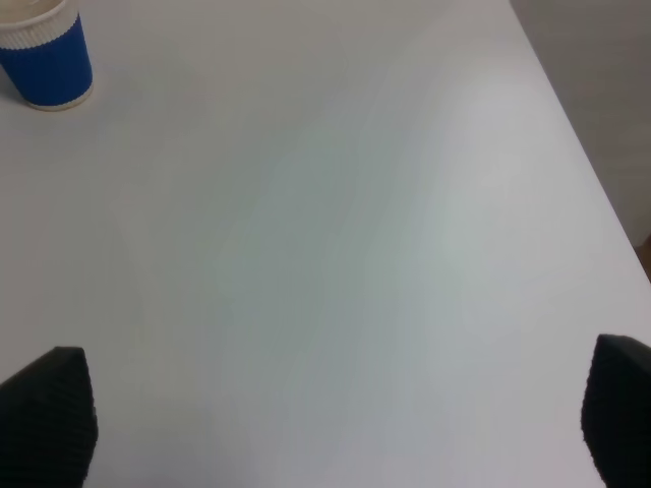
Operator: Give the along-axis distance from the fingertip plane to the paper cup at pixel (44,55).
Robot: 384 millimeters
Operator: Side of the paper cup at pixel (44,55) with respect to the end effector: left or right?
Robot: Left
